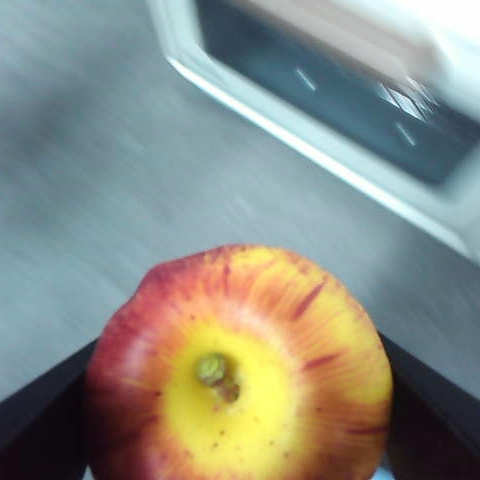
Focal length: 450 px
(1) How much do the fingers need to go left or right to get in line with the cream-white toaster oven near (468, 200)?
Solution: 5.8 inches to the right
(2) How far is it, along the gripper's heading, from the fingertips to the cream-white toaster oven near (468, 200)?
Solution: 6.8 inches
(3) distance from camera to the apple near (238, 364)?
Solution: 3.4 inches
